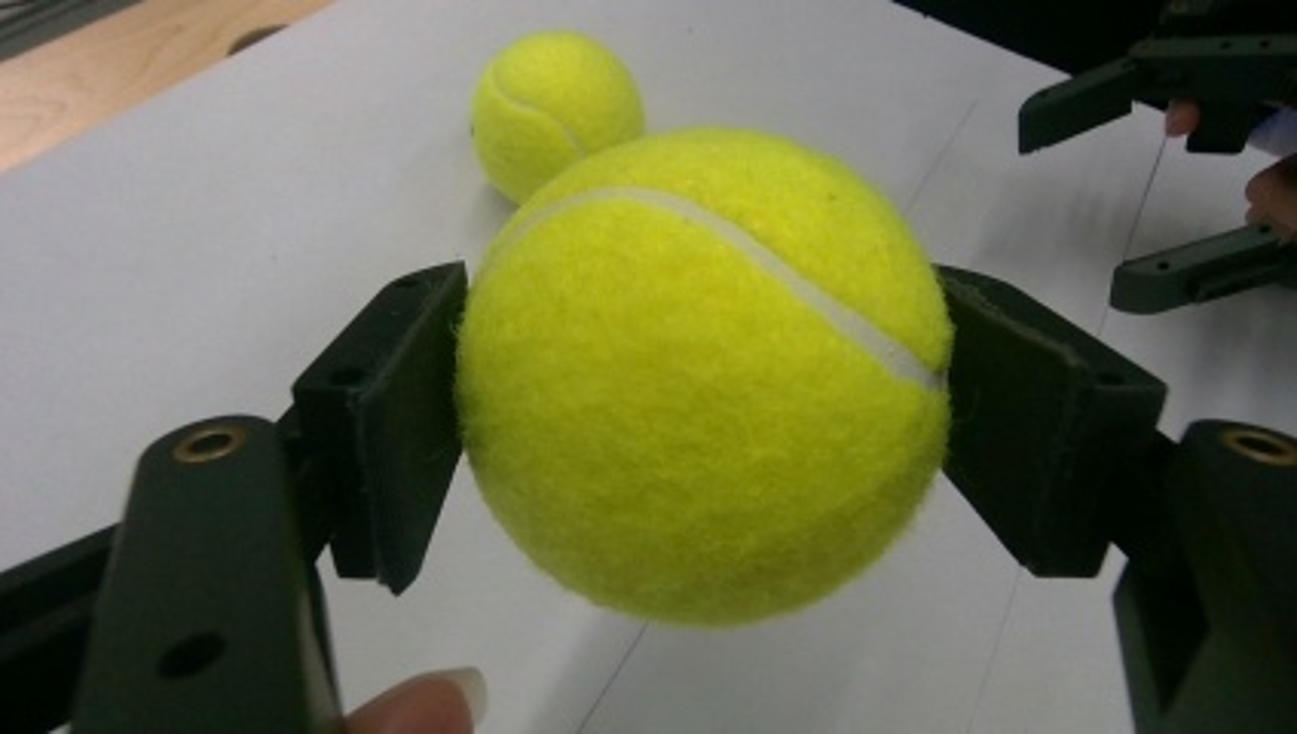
In this image, is the tennis ball at (698, 383) narrower than 110 millimeters?
[1] Yes
[2] No
Answer:
[1]
How far does the camera sit from the tennis ball at (698, 383)?
[1] 78 millimeters
[2] 159 millimeters
Answer:
[1]
